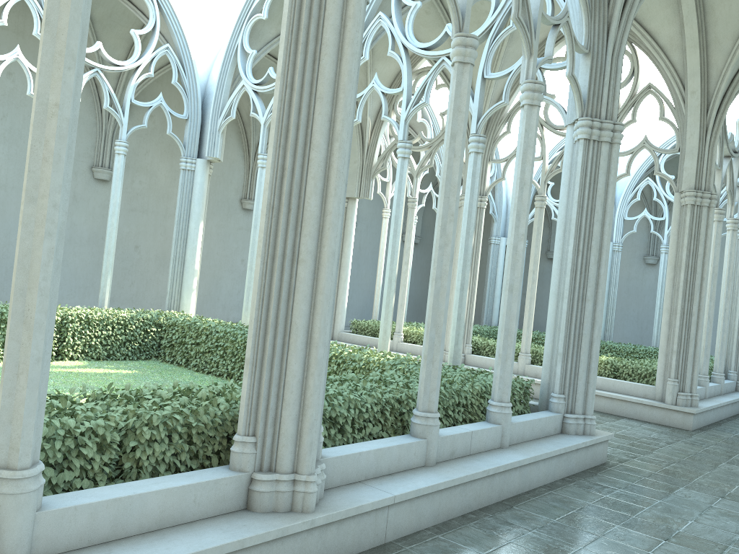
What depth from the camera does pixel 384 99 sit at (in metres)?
9.98

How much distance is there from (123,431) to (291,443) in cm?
102

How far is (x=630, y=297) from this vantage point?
24.2 metres

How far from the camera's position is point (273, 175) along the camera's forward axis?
13.3ft

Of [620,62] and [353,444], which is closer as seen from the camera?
[353,444]

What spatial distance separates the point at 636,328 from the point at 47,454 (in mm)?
23638

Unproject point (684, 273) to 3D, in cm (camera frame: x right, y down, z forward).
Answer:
(541, -7, 1100)

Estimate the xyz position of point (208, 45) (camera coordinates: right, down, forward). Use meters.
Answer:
(-3.58, -5.18, 14.28)

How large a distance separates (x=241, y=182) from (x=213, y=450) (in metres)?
15.7

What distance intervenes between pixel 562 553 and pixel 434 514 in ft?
3.21

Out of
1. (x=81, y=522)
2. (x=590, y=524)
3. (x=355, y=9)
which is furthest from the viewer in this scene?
(x=590, y=524)

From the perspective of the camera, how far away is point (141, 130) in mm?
16810

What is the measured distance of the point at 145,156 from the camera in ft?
55.5

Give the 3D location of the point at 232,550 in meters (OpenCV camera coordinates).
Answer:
(-0.74, 1.49, 3.49)

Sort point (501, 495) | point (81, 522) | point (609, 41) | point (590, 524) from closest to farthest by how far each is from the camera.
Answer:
point (81, 522)
point (590, 524)
point (501, 495)
point (609, 41)

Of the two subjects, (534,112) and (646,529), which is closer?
(646,529)

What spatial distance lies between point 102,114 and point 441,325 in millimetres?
13358

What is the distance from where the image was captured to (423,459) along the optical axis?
5398 mm

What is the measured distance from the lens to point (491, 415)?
6.41m

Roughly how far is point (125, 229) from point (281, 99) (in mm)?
13865

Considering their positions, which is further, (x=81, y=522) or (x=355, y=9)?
(x=355, y=9)

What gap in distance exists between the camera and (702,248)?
435 inches

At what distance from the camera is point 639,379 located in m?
12.1
